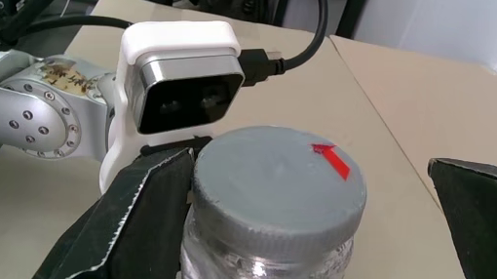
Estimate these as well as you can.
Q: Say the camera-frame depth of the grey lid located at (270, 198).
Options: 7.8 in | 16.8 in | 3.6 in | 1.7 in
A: 3.6 in
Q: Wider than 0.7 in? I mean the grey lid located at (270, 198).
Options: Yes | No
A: Yes
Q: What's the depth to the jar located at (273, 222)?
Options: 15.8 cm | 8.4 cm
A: 8.4 cm
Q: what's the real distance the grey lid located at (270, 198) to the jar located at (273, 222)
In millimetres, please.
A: 8 mm.
